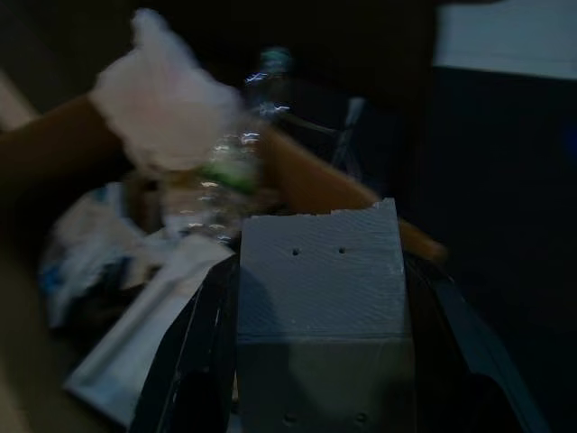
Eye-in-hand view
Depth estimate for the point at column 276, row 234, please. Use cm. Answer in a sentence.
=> From the lens, the point at column 276, row 234 is about 10.6 cm away.
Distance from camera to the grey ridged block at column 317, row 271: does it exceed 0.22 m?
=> No
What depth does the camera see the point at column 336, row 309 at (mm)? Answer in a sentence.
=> Looking through the camera, the point at column 336, row 309 is about 91 mm away.
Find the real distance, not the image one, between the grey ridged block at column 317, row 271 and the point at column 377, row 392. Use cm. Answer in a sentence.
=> The point at column 377, row 392 lies at a distance from the grey ridged block at column 317, row 271 of about 3.3 cm.
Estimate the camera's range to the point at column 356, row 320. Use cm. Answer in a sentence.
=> The point at column 356, row 320 sits 8.9 cm from the camera.
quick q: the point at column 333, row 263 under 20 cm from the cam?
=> Yes
